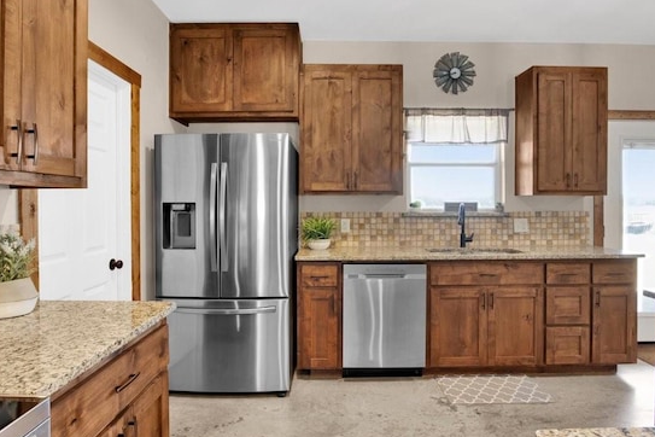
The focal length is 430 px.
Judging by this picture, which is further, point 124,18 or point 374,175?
point 374,175

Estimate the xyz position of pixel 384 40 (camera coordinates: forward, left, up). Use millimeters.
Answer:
(3750, -497, 1562)

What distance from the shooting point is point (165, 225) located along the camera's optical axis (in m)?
2.90

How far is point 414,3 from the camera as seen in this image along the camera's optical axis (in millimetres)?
3052

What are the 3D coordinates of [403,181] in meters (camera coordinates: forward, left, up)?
(3.80, -0.67, 0.33)

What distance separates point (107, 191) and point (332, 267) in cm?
156

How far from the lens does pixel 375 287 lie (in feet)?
10.4

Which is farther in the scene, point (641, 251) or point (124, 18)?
point (641, 251)

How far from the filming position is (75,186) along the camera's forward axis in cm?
165

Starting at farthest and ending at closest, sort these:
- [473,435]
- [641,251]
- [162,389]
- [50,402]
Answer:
[641,251] > [473,435] > [162,389] > [50,402]

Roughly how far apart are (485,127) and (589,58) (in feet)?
3.70

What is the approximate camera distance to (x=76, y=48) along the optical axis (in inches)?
62.7

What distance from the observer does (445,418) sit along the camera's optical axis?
2.67 metres

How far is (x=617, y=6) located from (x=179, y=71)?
3300 millimetres

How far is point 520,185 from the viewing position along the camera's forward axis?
3726 mm

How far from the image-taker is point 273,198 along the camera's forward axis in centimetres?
290

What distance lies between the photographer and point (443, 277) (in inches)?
127

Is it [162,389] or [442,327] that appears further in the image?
[442,327]

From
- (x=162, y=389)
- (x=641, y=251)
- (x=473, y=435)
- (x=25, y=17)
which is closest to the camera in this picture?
(x=25, y=17)

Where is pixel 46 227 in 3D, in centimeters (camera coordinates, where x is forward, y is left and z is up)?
(199, 130, -4)

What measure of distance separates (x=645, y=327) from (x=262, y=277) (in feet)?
11.5

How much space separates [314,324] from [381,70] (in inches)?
81.3

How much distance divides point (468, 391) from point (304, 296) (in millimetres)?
1310
